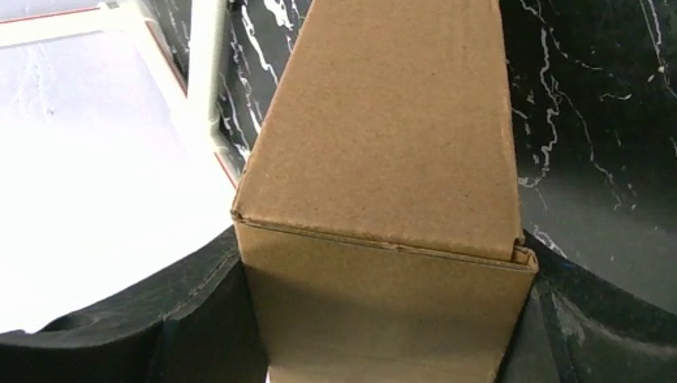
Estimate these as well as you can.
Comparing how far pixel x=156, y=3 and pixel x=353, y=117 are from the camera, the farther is pixel x=156, y=3.
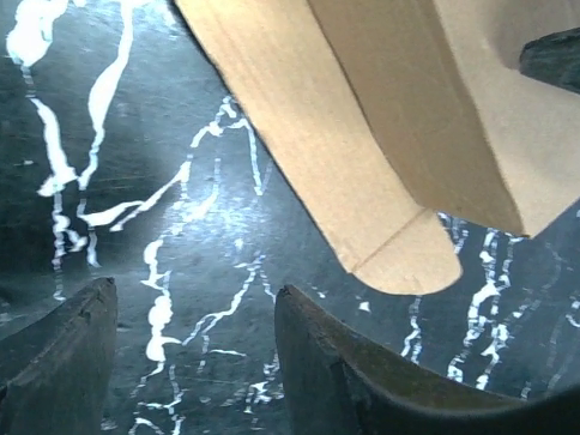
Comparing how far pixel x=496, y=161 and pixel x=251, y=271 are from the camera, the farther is pixel x=251, y=271.
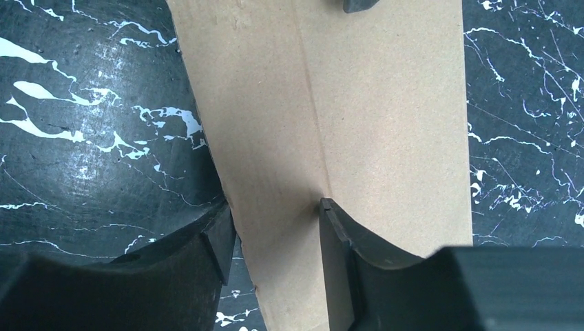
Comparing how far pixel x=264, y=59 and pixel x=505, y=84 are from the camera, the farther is pixel x=505, y=84.
